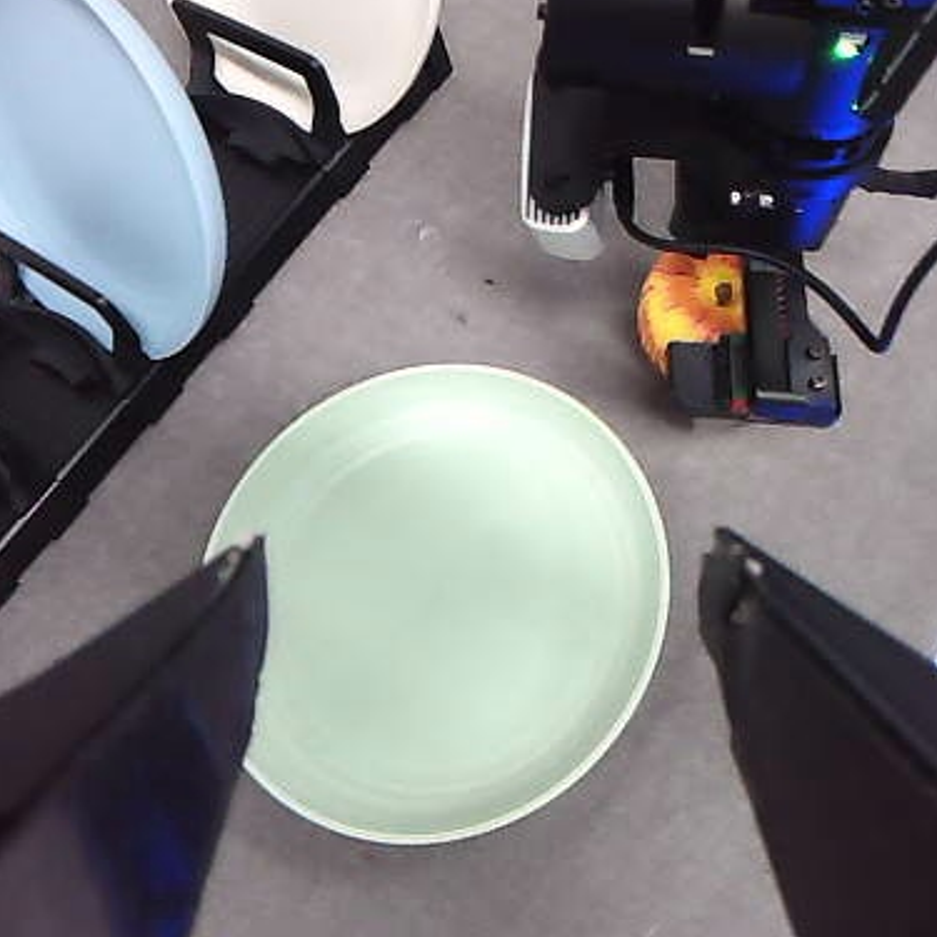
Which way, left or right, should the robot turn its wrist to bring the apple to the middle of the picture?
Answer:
right
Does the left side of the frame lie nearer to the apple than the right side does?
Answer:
no
